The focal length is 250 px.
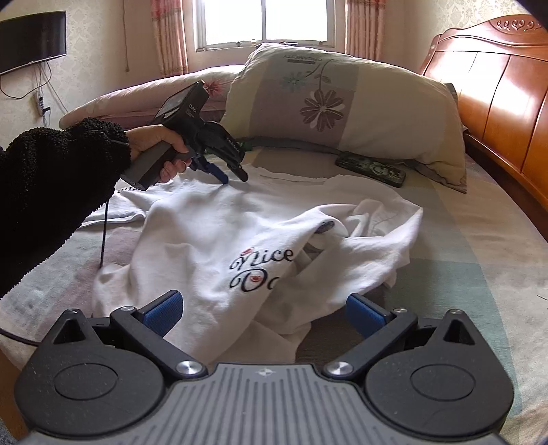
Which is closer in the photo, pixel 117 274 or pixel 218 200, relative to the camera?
pixel 117 274

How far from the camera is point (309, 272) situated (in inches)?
10.87

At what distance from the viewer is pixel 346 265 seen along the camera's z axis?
0.267 metres

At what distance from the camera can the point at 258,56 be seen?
24.69 inches

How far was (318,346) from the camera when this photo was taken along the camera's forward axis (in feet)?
0.741

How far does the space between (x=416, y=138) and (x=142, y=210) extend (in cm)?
60.9

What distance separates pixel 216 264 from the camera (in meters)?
0.258

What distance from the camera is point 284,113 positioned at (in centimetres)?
57.7

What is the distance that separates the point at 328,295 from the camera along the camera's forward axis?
0.242 metres

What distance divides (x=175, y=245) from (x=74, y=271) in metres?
0.196

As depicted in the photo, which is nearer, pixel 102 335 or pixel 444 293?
pixel 102 335

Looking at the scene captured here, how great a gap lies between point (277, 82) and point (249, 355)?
615 millimetres

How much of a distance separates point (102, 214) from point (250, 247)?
34.3 cm

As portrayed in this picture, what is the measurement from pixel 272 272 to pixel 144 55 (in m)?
2.963

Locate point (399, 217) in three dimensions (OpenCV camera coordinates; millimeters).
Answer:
(220, -29, 377)

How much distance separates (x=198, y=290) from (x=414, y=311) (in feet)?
0.766

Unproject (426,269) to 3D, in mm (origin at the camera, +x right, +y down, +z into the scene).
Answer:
(216, 46, 292)

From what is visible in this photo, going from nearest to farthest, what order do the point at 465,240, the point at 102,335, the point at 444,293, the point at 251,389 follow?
1. the point at 251,389
2. the point at 102,335
3. the point at 444,293
4. the point at 465,240

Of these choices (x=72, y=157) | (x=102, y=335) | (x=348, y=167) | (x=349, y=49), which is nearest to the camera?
(x=102, y=335)

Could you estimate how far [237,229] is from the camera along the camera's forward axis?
36.4 centimetres

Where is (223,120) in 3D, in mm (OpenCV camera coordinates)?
(-115, -321, 658)

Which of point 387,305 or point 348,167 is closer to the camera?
point 387,305

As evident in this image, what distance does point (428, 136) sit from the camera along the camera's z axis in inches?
18.67
